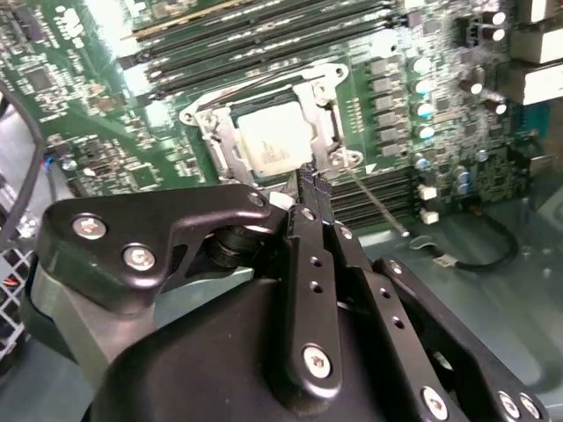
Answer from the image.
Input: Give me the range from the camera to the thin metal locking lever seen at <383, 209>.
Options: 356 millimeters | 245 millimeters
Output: 245 millimeters
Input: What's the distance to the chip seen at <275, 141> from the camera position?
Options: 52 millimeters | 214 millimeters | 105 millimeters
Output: 214 millimeters
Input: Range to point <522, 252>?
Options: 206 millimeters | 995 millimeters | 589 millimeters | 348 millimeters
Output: 206 millimeters
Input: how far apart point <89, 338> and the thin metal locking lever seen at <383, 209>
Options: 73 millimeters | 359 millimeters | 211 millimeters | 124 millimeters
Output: 211 millimeters
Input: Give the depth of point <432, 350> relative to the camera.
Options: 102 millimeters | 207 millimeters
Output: 102 millimeters
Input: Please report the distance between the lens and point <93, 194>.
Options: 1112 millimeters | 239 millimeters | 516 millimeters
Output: 239 millimeters
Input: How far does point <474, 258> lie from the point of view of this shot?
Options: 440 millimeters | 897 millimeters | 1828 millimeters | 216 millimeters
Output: 216 millimeters
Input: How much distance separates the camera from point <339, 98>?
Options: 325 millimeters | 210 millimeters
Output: 210 millimeters
